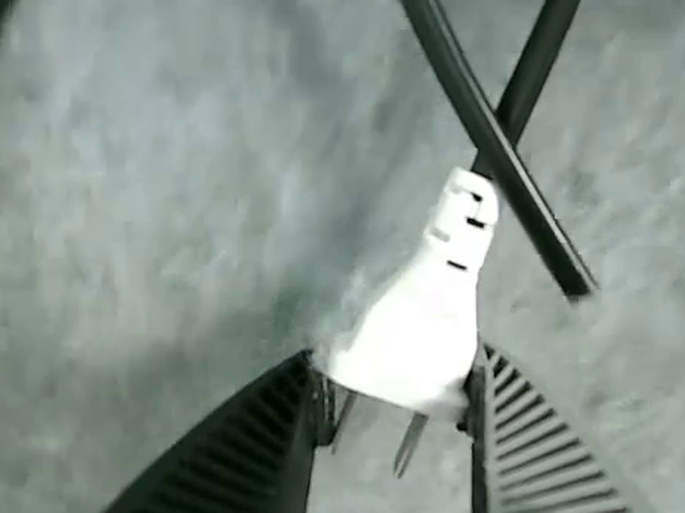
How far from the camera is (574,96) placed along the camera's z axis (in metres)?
0.124

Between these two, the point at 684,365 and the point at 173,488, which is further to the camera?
the point at 684,365

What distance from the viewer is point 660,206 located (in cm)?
13.4

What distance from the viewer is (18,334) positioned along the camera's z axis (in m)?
0.149

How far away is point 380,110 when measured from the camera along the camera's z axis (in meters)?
0.126

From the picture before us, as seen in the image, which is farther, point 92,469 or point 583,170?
point 92,469

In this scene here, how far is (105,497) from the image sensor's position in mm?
170

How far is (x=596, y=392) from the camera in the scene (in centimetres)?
15.5

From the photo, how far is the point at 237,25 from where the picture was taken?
12.0 cm

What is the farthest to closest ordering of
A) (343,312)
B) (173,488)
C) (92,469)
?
(92,469) → (343,312) → (173,488)

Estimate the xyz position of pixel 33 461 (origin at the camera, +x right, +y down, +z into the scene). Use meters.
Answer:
(-0.073, 0.049, 0.164)

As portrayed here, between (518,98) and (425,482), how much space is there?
105 millimetres

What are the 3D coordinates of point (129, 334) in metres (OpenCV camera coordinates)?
(-0.046, 0.017, 0.148)

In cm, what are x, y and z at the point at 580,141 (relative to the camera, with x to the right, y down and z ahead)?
(4.6, -2.2, 12.8)

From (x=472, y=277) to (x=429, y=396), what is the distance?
0.022m

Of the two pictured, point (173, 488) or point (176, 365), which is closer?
point (173, 488)

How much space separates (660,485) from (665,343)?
0.147 ft

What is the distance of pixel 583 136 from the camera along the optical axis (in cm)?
12.8

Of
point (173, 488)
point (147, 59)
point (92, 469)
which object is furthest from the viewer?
point (92, 469)

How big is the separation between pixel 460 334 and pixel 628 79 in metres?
0.059

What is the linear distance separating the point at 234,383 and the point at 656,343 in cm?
9.7

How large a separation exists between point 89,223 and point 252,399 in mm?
55

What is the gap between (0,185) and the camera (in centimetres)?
13.4
